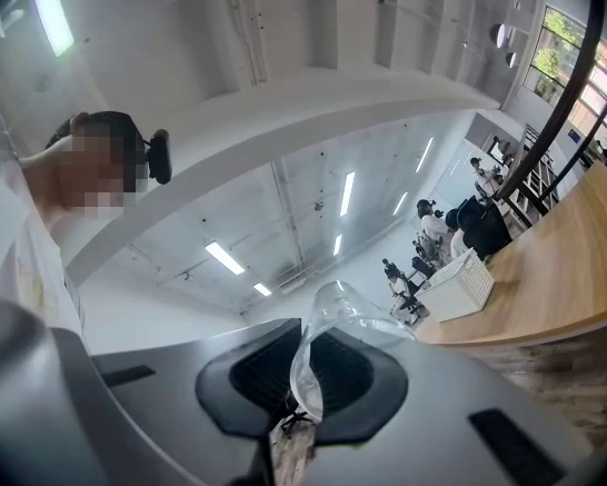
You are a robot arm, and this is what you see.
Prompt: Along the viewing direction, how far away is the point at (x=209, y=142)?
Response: 3.0 ft.

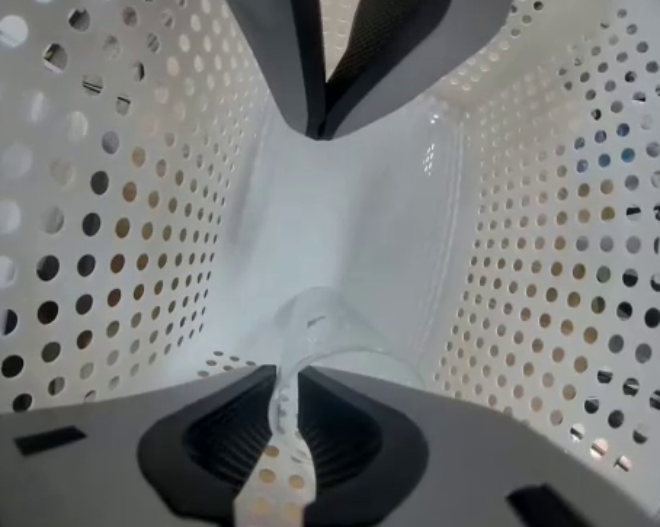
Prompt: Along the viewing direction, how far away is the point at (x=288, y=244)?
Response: 0.7 ft.

